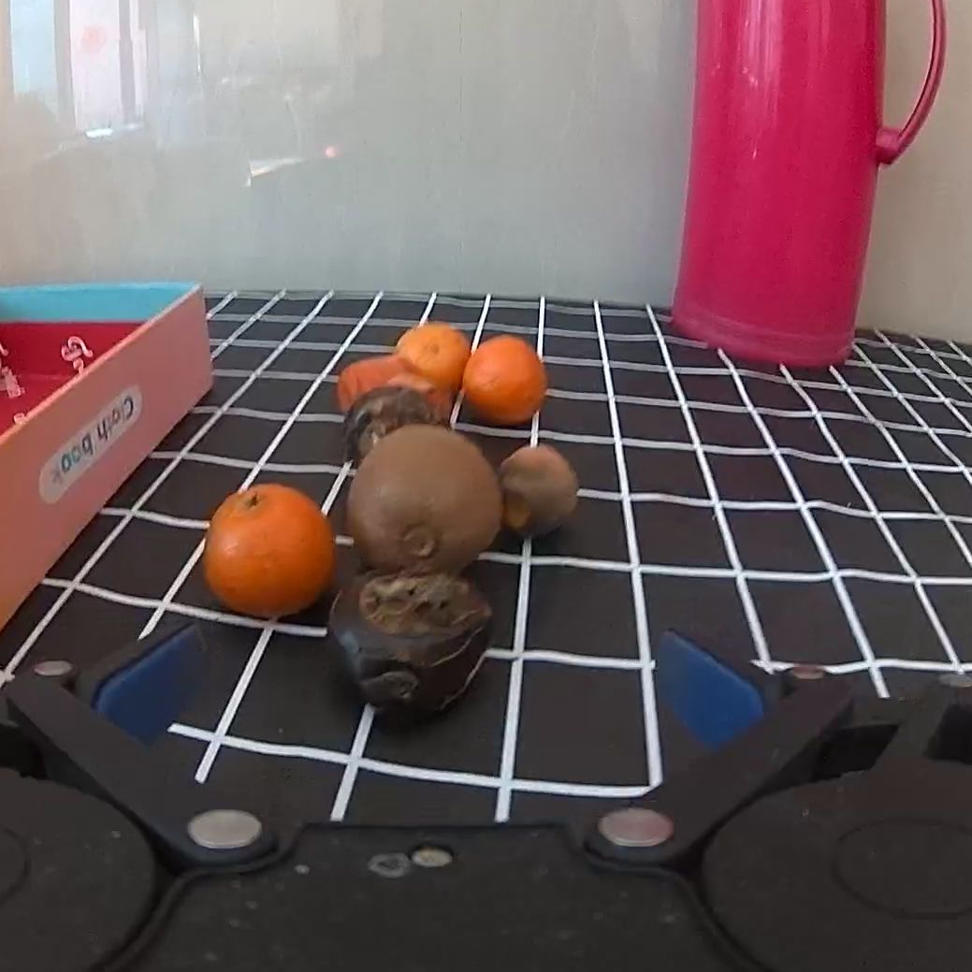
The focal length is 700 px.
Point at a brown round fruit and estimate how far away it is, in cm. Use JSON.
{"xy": [424, 505], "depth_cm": 20.8}
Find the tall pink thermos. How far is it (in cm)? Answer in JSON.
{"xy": [787, 101], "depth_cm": 32.9}
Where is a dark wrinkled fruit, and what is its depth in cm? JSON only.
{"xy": [410, 645], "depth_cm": 17.1}
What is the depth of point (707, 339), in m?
0.418
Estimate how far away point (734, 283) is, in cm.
39.5
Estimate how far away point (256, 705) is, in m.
0.181
